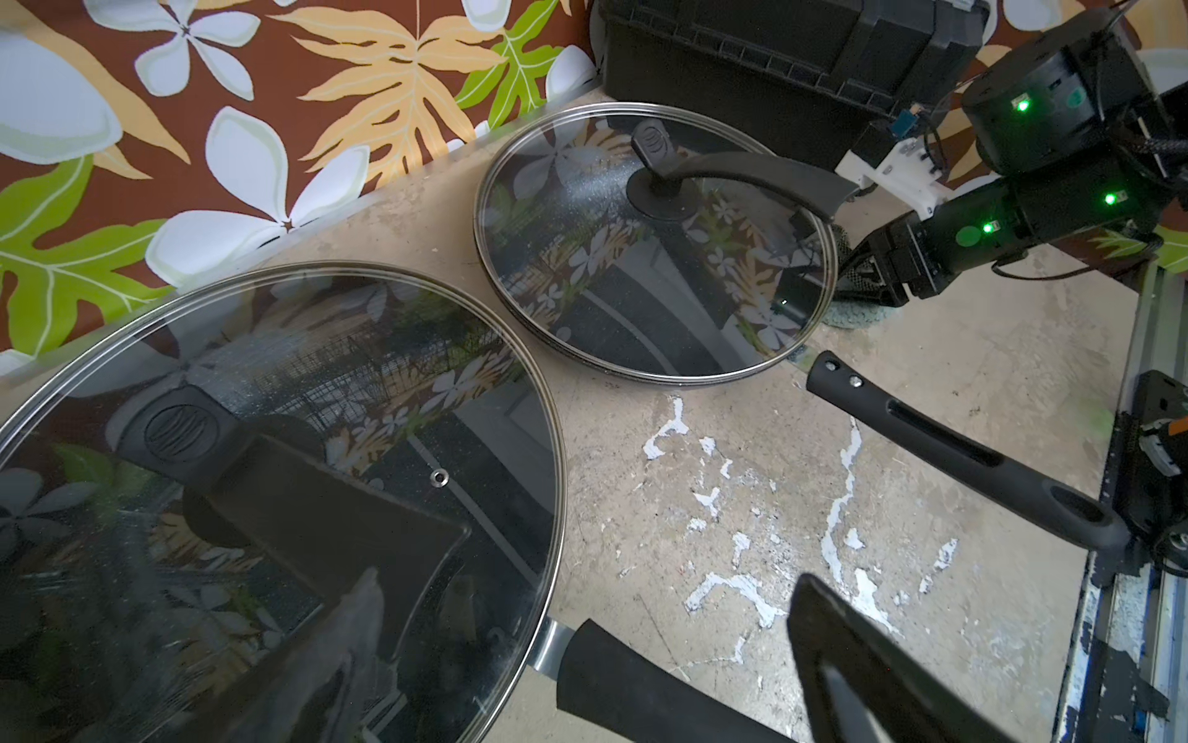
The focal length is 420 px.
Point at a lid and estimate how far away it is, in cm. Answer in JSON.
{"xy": [690, 300], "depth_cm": 30.6}
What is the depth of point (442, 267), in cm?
42.5
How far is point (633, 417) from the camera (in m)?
0.361
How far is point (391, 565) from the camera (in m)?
0.136
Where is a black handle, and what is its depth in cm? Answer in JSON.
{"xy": [1021, 488], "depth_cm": 23.4}
